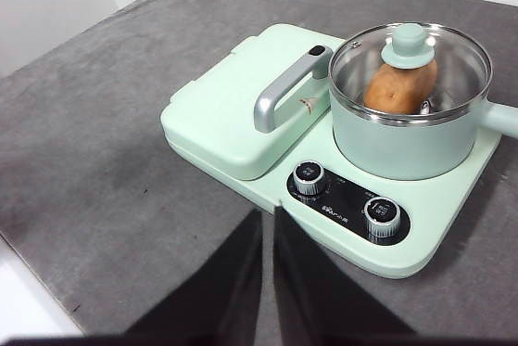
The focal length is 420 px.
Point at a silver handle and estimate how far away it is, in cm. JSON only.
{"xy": [282, 91], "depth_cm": 46.3}
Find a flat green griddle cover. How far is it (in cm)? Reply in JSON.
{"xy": [241, 109], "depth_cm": 50.4}
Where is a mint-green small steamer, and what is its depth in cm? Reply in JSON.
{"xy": [397, 145], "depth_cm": 39.8}
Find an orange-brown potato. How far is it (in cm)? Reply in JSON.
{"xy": [397, 89], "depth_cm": 42.0}
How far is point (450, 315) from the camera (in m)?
0.383
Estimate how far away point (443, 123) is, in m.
0.377
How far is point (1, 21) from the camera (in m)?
1.402
